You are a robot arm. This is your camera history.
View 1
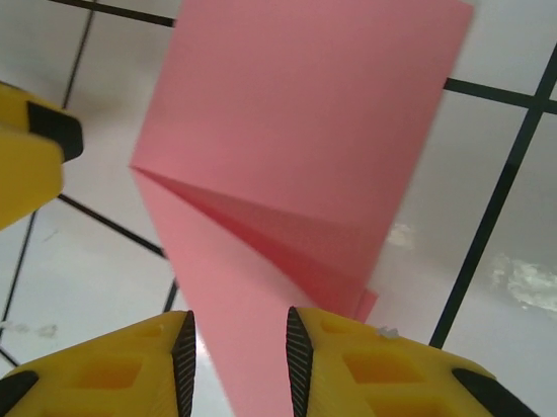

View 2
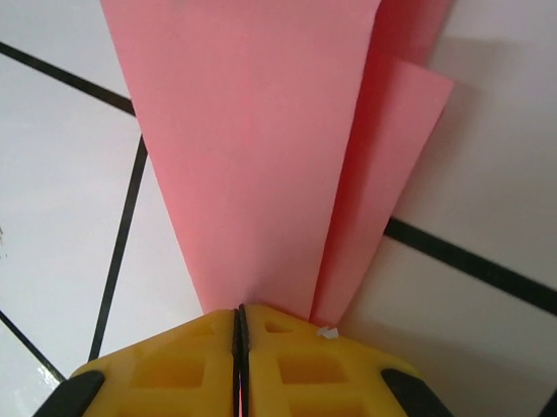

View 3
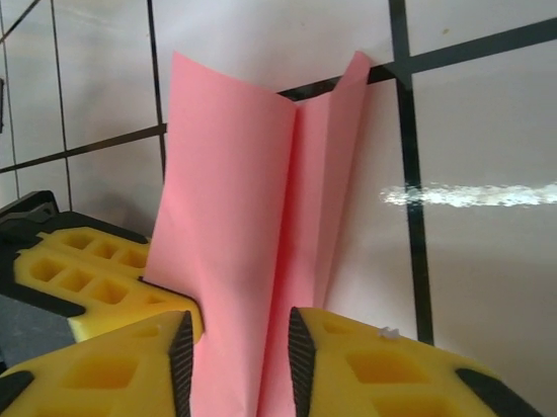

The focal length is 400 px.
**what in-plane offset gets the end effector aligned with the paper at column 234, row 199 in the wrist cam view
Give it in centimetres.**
left by 0.2 cm and up by 2.0 cm

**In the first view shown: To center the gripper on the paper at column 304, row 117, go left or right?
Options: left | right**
right

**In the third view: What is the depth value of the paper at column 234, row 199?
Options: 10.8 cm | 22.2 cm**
10.8 cm

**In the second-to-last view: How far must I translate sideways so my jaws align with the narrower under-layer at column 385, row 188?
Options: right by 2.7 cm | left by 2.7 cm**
right by 2.7 cm

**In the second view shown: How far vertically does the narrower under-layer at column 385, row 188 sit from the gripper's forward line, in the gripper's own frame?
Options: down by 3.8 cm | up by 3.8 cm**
up by 3.8 cm

